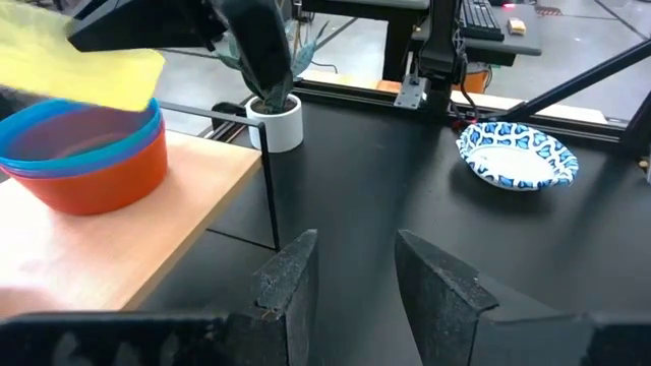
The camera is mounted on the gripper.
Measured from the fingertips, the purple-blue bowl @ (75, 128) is 0.314 m away.
